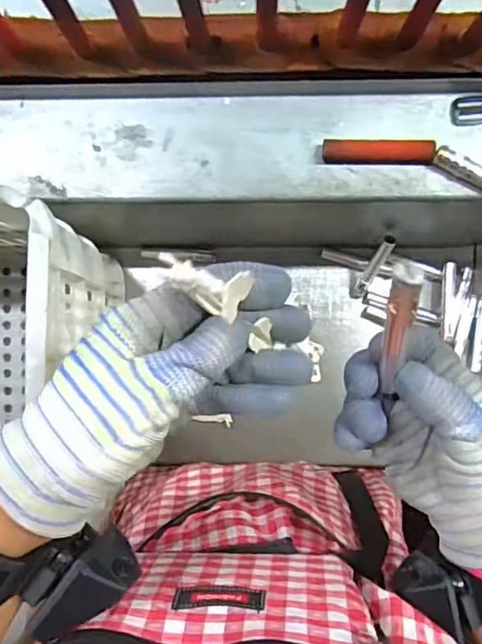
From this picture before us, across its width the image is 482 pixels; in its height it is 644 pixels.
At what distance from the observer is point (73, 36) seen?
430mm

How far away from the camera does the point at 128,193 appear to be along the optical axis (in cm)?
48.3

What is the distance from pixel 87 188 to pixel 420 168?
28.8cm

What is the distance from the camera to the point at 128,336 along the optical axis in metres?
0.239

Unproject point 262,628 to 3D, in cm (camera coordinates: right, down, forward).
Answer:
(1.1, 16.6, 27.8)

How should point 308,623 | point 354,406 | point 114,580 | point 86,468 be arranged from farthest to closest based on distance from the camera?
point 354,406, point 308,623, point 114,580, point 86,468

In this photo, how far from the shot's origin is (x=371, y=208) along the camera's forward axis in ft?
2.019

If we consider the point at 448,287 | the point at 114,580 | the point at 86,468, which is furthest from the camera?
the point at 448,287

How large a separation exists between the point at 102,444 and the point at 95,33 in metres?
0.375

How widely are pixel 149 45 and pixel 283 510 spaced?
0.390 meters

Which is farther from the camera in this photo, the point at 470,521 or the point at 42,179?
the point at 42,179

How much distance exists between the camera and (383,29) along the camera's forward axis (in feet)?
1.475

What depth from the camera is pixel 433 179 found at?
47.4cm

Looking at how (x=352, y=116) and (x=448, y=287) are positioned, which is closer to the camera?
(x=352, y=116)

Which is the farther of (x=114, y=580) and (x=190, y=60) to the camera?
(x=190, y=60)

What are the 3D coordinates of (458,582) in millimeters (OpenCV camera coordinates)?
(134, 161, 320)

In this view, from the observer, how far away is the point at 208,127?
0.478 m

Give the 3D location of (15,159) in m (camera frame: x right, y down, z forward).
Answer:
(-0.197, -0.140, 0.480)

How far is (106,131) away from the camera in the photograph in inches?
19.05

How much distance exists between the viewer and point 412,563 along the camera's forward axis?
1.065 feet

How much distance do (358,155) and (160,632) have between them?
39.3 cm

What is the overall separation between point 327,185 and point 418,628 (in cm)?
34.5

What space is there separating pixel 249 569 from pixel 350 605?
7.3 centimetres
